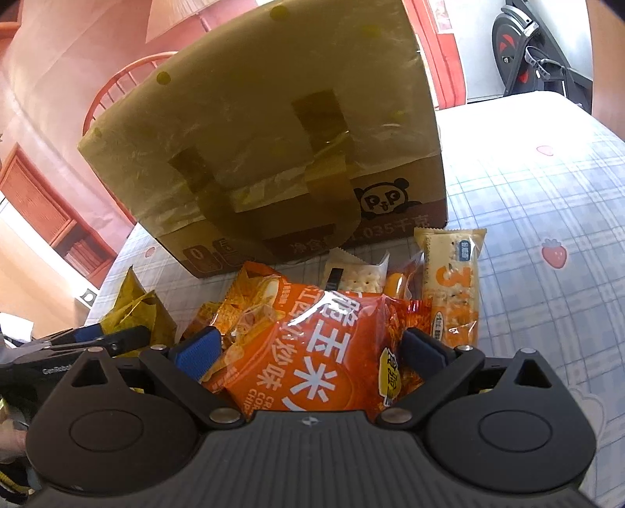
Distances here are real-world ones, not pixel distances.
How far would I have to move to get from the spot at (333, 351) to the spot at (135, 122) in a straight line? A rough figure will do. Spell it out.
twenty-one centimetres
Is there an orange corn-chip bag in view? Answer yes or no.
yes
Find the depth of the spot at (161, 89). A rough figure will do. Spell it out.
sixteen centimetres
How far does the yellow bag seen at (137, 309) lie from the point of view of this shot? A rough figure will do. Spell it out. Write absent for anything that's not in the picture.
twenty-two centimetres
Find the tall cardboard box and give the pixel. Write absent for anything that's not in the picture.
(274, 149)
